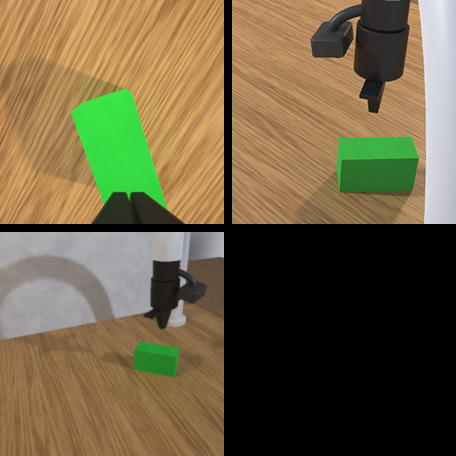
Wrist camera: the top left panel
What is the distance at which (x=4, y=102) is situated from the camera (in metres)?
0.209

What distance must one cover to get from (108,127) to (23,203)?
15.9cm

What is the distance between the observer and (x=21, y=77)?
0.206 metres

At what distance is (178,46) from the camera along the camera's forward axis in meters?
0.203

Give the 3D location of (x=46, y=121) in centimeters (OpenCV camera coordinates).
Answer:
(-7.1, 1.1, 21.4)

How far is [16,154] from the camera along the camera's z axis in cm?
21.9

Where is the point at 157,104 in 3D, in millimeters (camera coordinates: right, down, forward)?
(47, -8, 212)

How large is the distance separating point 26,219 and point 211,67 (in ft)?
0.869

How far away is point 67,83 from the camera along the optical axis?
20.7 cm

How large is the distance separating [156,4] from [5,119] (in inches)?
7.66

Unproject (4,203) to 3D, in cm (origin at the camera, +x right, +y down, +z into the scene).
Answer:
(-12.6, 10.8, 22.8)

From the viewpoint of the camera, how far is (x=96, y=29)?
0.653ft

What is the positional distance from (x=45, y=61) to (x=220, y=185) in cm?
23.1

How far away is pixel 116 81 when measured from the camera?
0.681 ft

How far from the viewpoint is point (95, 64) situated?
0.671ft

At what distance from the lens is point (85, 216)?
0.761 ft
